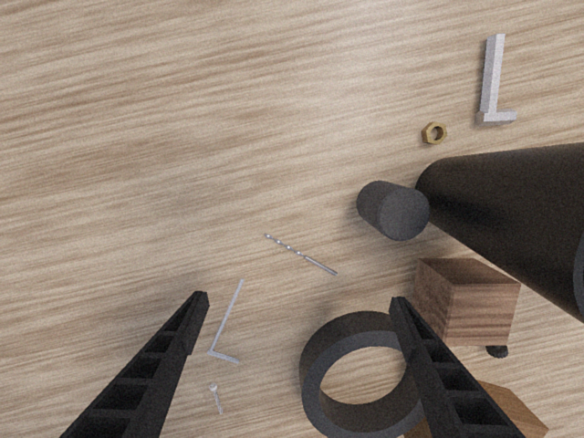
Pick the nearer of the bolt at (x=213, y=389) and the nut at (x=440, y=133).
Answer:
the nut
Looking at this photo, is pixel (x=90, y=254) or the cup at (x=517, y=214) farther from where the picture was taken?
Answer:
pixel (x=90, y=254)
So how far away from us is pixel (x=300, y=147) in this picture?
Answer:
0.176 meters
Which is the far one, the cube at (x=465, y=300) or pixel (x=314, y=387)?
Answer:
pixel (x=314, y=387)
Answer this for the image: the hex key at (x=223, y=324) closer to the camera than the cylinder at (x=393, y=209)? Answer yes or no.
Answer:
no
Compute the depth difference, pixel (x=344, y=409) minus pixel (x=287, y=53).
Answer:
0.060 meters
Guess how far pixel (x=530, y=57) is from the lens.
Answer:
0.172 meters
